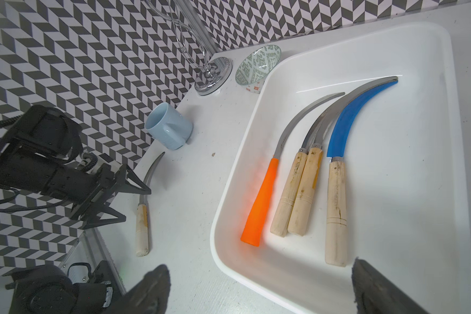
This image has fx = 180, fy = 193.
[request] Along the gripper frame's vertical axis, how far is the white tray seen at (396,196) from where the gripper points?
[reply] down: 3.9 cm
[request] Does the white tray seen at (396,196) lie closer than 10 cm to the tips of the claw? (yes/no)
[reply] no
